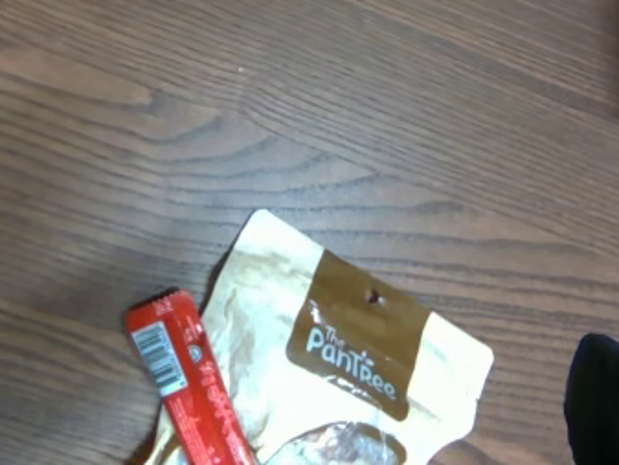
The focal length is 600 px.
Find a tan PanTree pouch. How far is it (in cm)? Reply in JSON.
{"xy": [355, 374], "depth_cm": 29.3}
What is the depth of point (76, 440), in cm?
28.4
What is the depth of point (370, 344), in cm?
30.3
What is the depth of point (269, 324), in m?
0.290
